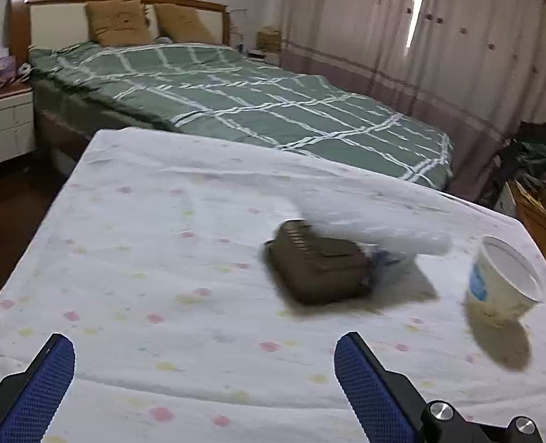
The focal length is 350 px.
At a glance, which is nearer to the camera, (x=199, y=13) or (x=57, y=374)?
(x=57, y=374)

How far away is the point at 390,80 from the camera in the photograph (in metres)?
2.810

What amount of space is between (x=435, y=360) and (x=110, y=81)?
1.518 meters

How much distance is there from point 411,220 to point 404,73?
9.778ft

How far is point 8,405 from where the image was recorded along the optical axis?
57mm

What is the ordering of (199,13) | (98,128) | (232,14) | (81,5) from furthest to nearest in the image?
(232,14) → (199,13) → (81,5) → (98,128)

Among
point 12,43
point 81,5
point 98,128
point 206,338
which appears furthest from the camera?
point 81,5

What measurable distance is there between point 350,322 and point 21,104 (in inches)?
70.63

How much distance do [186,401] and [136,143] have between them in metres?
0.281

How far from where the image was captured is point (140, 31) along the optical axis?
1890mm

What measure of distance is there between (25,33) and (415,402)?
7.237ft

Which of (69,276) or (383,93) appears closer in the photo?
(69,276)

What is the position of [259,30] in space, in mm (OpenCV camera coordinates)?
(-45, -2000, 3229)

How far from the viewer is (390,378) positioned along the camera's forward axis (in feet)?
0.289

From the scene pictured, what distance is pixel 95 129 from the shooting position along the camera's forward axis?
3.931 ft

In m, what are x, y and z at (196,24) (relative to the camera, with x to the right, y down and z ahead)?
(-0.499, -1.511, 2.289)

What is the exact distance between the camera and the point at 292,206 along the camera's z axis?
33.3 cm

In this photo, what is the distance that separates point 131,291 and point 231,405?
95 mm

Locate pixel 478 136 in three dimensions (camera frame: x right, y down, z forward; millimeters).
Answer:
(1797, -738, 2533)

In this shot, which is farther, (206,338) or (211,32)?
(211,32)

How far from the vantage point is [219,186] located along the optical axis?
0.325 metres

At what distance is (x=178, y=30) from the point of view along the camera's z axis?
7.130ft

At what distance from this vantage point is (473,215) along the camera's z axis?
0.429m
